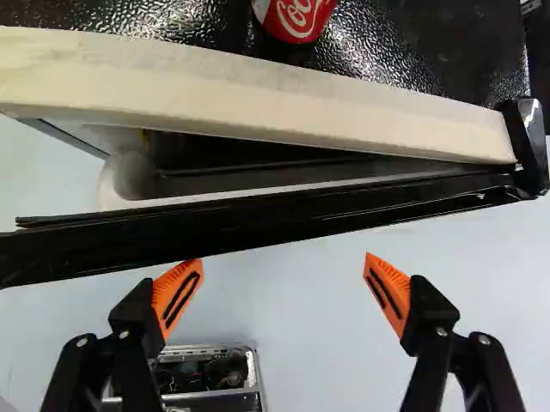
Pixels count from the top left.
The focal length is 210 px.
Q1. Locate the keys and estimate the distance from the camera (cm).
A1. I can't spot any keys.

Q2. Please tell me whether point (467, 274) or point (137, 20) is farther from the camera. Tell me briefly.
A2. My answer is point (467, 274).

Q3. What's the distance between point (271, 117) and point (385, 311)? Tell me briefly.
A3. I get 15.7 centimeters.

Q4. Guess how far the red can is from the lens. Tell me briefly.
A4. 12.7 centimeters from the camera.

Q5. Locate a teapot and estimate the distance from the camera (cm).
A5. I don't see the teapot anywhere in the frame.

